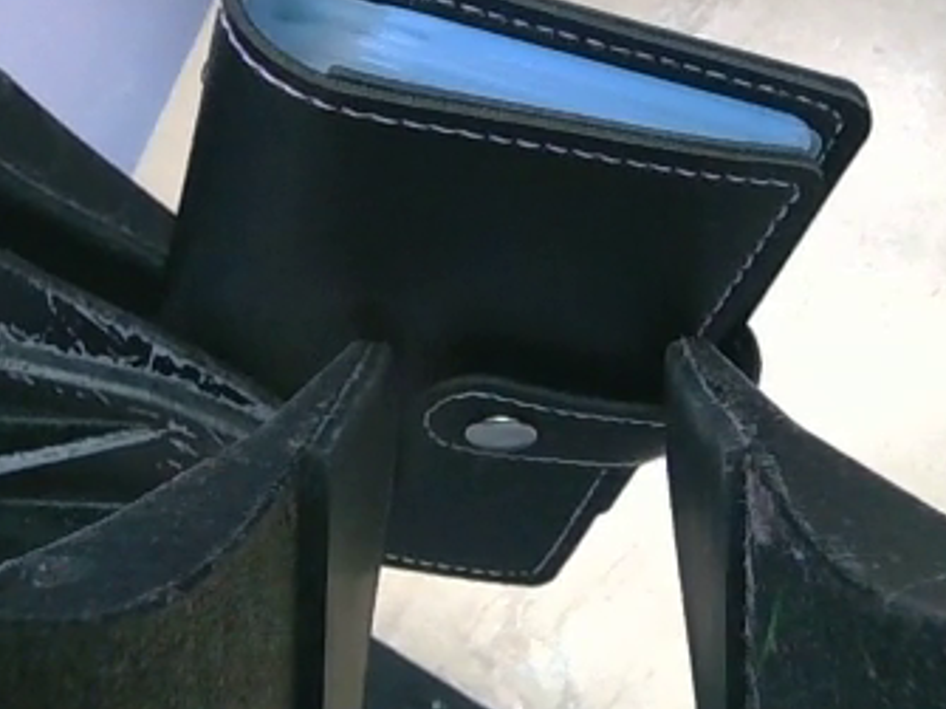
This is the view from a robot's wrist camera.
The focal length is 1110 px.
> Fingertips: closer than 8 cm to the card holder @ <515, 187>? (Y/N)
Y
